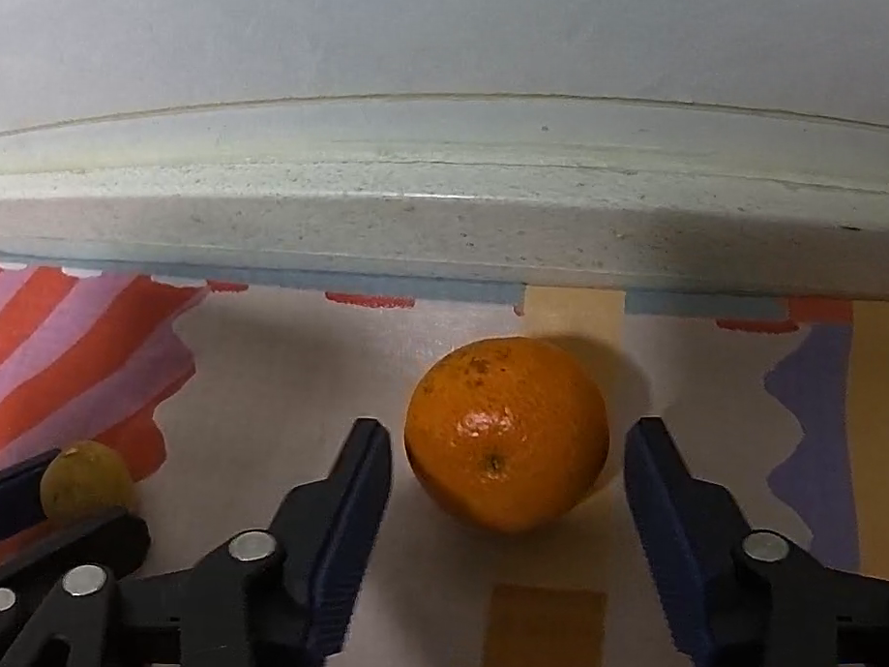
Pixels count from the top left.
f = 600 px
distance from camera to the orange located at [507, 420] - 10.7 cm
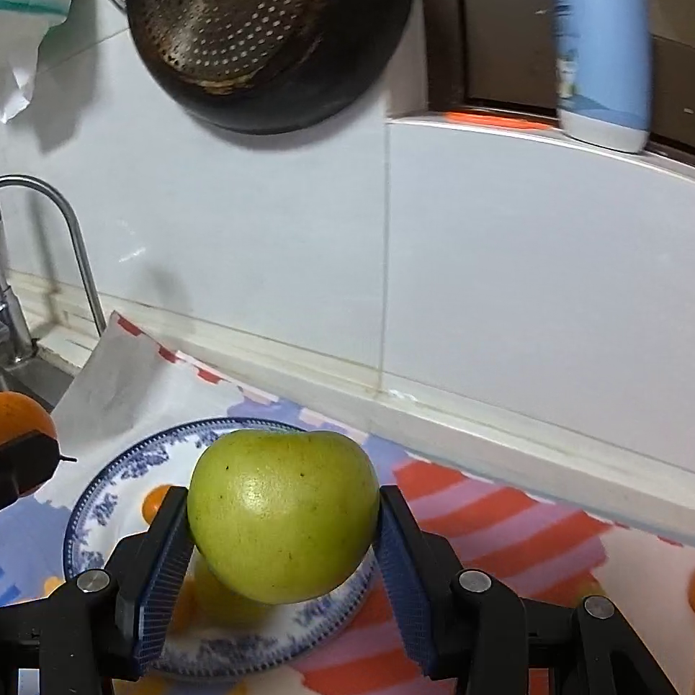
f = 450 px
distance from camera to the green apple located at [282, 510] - 9.6 cm
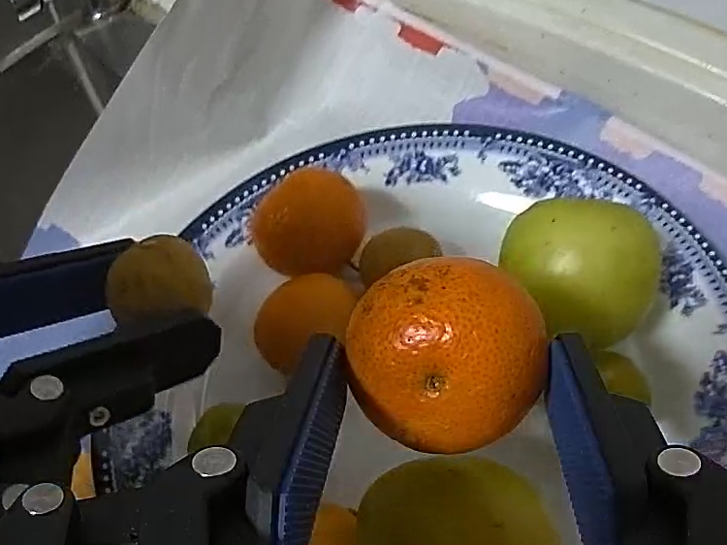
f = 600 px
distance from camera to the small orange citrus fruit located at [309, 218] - 19.4 cm
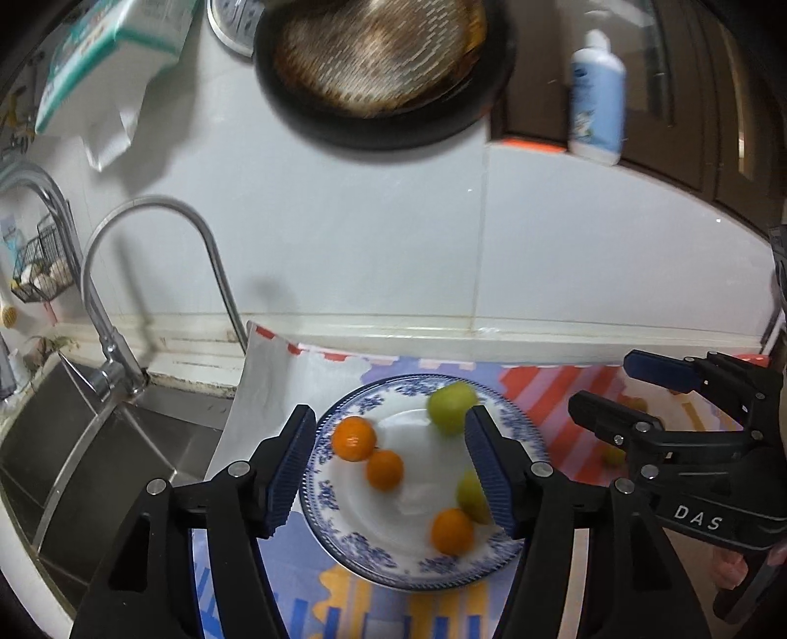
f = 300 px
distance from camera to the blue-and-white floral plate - 19.5 cm
